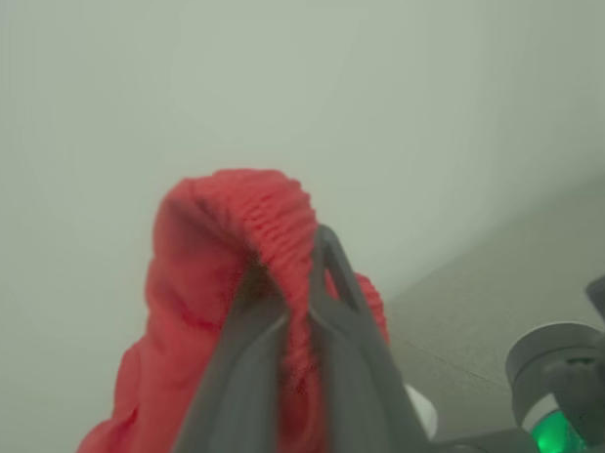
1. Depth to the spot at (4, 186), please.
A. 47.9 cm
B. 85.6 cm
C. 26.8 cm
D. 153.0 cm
A.
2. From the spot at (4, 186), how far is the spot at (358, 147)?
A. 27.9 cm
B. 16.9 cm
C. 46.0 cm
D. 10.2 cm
C.
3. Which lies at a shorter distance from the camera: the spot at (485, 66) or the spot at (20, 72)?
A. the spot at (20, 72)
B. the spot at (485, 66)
A.
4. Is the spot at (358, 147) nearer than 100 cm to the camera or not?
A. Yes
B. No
A.
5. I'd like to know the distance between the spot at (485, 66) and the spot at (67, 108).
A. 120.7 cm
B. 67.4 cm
B.
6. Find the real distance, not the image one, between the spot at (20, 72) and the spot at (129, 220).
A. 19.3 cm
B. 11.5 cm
A.
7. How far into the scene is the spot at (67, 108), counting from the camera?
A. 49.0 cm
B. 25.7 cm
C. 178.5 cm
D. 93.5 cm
A.
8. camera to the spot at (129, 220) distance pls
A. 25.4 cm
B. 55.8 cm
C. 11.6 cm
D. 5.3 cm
B.
